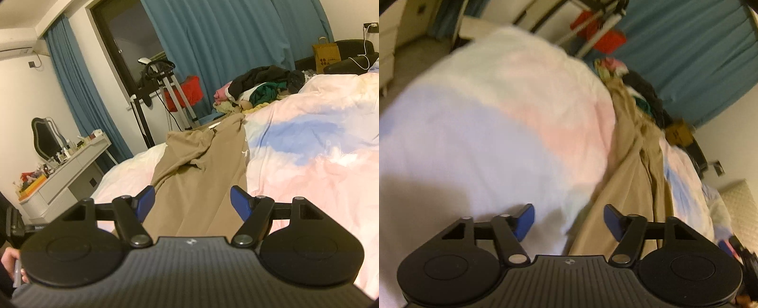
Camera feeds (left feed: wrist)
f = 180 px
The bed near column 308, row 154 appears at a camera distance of 33.9 centimetres.
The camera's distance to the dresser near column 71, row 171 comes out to 122.8 centimetres.
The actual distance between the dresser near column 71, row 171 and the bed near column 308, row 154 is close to 157.2 centimetres.
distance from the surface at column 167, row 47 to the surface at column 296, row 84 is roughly 114.1 centimetres
